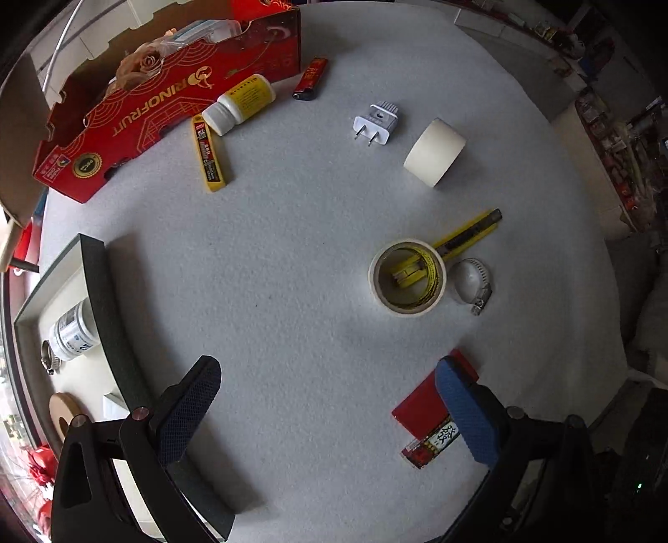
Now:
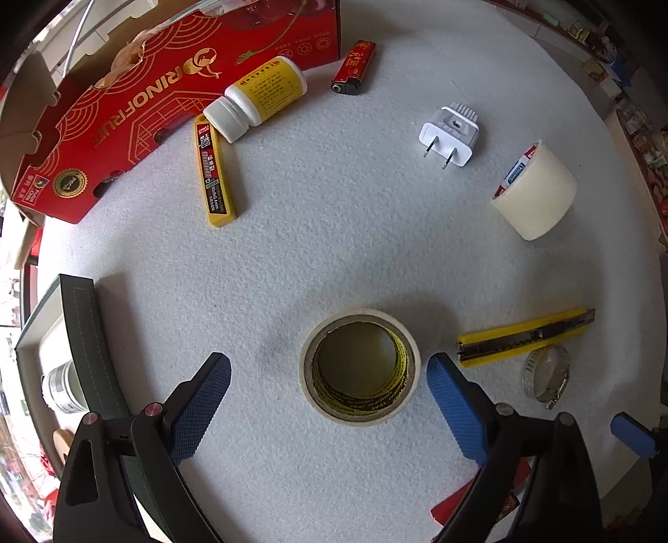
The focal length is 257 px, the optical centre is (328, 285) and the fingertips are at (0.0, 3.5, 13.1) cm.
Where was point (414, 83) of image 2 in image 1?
[354, 88]
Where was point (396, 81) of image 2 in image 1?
[340, 88]
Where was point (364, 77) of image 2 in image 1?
[316, 87]
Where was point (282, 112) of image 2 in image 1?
[258, 114]
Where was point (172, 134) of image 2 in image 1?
[172, 130]
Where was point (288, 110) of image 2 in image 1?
[262, 112]
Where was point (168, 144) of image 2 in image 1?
[169, 138]
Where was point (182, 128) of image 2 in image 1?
[180, 126]
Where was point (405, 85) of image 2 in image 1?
[347, 90]
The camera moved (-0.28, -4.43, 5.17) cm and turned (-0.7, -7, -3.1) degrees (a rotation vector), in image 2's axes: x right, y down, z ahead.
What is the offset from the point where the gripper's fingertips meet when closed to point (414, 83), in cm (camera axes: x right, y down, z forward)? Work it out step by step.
In image 1: (354, 88)
Lens distortion: too large to triangulate
Depth by eye ≈ 13.7 cm
Right of the camera ≈ 6.4 cm
Down from the camera ≈ -14.8 cm
Offset = (right, down, depth) - fingertips = (6.4, -14.8, 13.7) - (0.0, 3.5, 13.1) = (6.4, -18.3, 0.6) cm
Between the fingers? no
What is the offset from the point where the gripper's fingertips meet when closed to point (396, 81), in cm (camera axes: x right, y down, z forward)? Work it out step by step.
In image 1: (340, 88)
Lens distortion: too large to triangulate
Depth by eye ≈ 13.8 cm
Right of the camera ≈ 5.0 cm
Down from the camera ≈ -14.8 cm
Offset = (right, down, depth) - fingertips = (5.0, -14.8, 13.8) - (0.0, 3.5, 13.1) = (5.0, -18.3, 0.7) cm
Between the fingers? no
